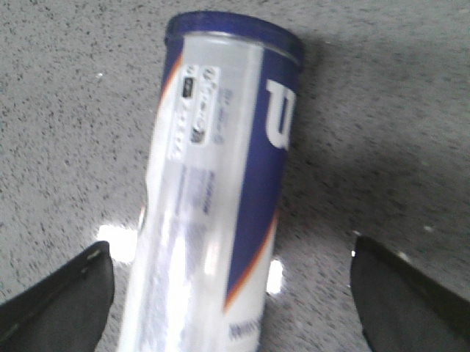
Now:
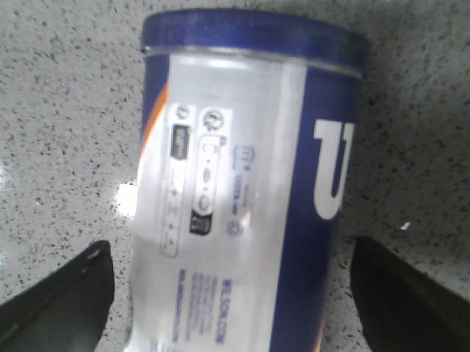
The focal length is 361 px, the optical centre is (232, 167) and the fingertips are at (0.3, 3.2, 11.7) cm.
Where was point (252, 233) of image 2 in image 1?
[228, 142]
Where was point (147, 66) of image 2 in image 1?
[169, 47]
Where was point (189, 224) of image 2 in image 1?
[191, 136]
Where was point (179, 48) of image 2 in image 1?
[190, 32]
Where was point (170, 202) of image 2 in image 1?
[179, 124]
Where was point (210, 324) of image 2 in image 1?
[199, 199]
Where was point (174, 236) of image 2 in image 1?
[180, 145]
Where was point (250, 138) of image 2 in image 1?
[230, 85]
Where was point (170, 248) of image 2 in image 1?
[177, 153]
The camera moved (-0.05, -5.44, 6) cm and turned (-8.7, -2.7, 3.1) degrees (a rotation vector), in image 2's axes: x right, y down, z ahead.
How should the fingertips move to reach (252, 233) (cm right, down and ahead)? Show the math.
Match in image 1: (228, 142)
Lens distortion: small
With the camera's turn undone = (228, 142) rotated by (8.7, 2.7, -3.1) degrees = (242, 86)
Parallax in y = 86 - 233 = -147 px
Pixels from centre = 86 - 167 = -81 px
Depth = (focal length * move down - pixels from centre * move ahead) / parallax = (361 * (-5.44) - (-81) * 6) / (-147) = (-1963.84 - (-486)) / (-147) = -1477.84 / (-147) = 10.1 cm
Right of the camera = (x - centre x) * depth / focal length = (252 - 232) * 10.1 / 361 = 0.6 cm
Down from the camera = (y - centre y) * depth / focal length = (233 - 167) * 10.1 / 361 = 1.8 cm
Offset = (right, down, depth) - fingertips = (0.6, 1.8, 10.1) - (0.3, 3.2, 11.7) = (0.3, -1.4, -1.6) cm
Would the fingertips close on that exact spot? no
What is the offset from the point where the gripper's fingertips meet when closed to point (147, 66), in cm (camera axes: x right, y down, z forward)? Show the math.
Match in image 1: (169, 47)
Lens distortion: small
With the camera's turn undone = (169, 47) rotated by (8.7, 2.7, -3.1) degrees = (175, -13)
Parallax in y = -13 - 66 = -79 px
Pixels from centre = -13 - 167 = -180 px
Depth = (focal length * move down - pixels from centre * move ahead) / parallax = (361 * (-5.44) - (-180) * 6) / (-79) = (-1963.84 - (-1080)) / (-79) = -883.84 / (-79) = 11.2 cm
Right of the camera = (x - centre x) * depth / focal length = (147 - 232) * 11.2 / 361 = -2.6 cm
Down from the camera = (y - centre y) * depth / focal length = (66 - 167) * 11.2 / 361 = -3.1 cm
Offset = (right, down, depth) - fingertips = (-2.6, -3.1, 11.2) - (0.3, 3.2, 11.7) = (-2.9, -6.3, -0.5) cm
Would the fingertips close on that exact spot? no
